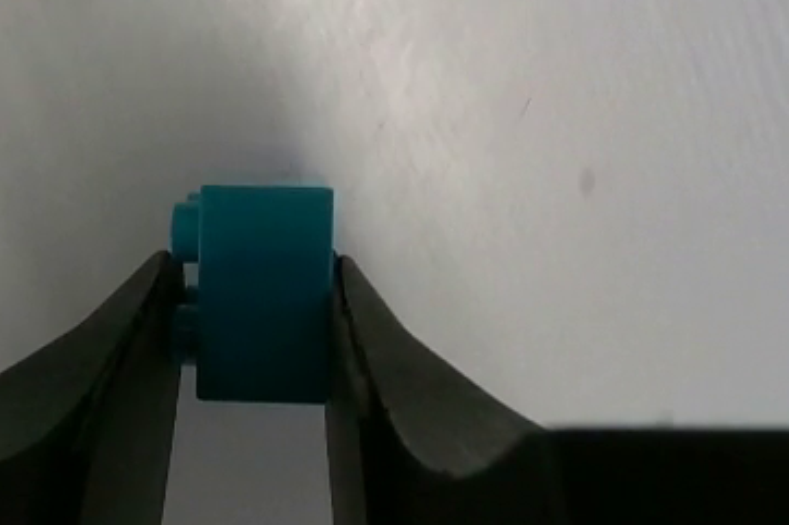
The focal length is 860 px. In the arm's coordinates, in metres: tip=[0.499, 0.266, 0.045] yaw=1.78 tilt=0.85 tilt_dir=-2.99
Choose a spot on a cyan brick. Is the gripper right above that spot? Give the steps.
Cyan brick: at (262, 292)
Spot straight below the gripper: (254, 275)
Offset right in the picture ≈ 0.001 m
Offset up in the picture ≈ 0.001 m
Picture right, in the arm's axes = (cos(yaw), sin(yaw)) = (cos(1.78), sin(1.78)) = (-0.208, 0.978)
Picture up, in the arm's axes = (-sin(yaw), cos(yaw)) = (-0.978, -0.208)
Move = offset right * picture right + offset up * picture up = 0.001 * (-0.208, 0.978) + 0.001 * (-0.978, -0.208) = (-0.001, 0.001) m
Goal = tip + move = (0.499, 0.266) + (-0.001, 0.001) = (0.498, 0.267) m
Length of the move = sqrt((-0.001)^2 + 0.001^2) = 0.001 m
Lined up (within 0.02 m)? 0.001 < 0.02, so yes
